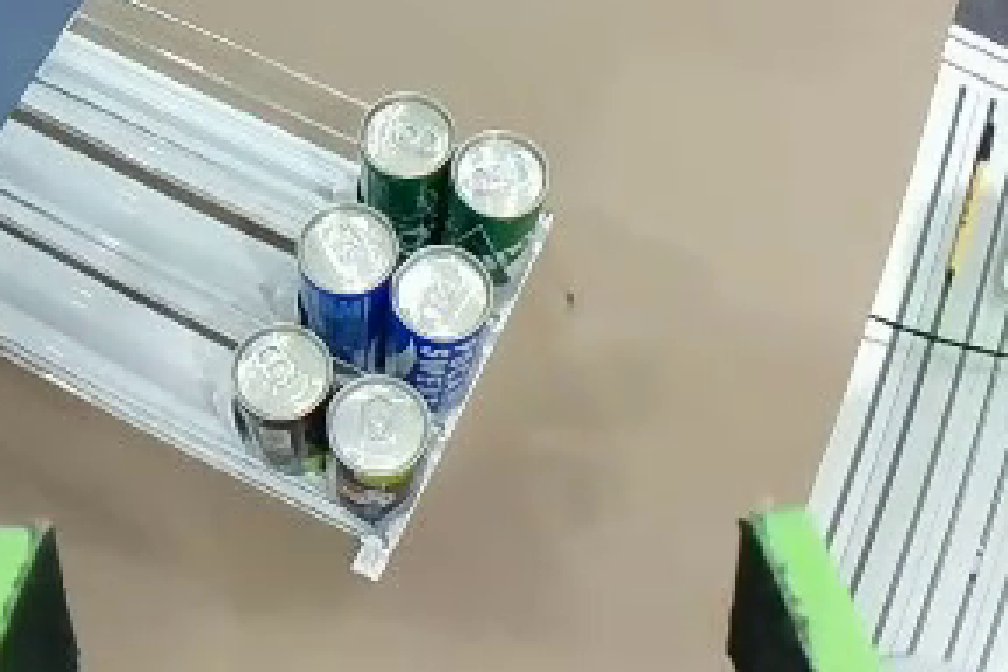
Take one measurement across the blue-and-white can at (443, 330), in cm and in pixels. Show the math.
True span ≈ 4.7 cm
Endpoints: (392, 325), (486, 335)
Span in pixels = √((486 - 392)² + (335 - 325)²) = 95 px
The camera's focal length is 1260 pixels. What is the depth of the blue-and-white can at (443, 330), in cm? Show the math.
Distance = focal length · true span / span in pixels = 1260 · 4.7 / 95 = 62.3 cm
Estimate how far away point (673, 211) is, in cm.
81.4
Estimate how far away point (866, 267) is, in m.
0.80
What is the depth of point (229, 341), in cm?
75.4
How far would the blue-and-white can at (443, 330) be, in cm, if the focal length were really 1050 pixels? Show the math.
Distance = focal length · true span / span in pixels = 1050 · 4.7 / 95 = 51.9 cm
